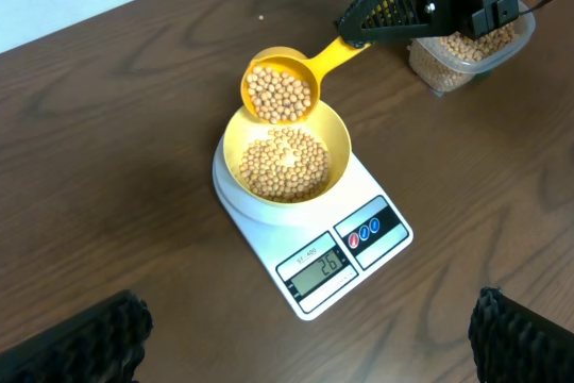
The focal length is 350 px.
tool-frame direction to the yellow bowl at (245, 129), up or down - down
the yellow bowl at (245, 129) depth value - 0.346 metres
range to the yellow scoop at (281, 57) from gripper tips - 0.225 metres
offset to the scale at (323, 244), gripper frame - 0.011 metres to the right, 0.133 metres down, 0.224 metres forward
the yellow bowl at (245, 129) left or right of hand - left
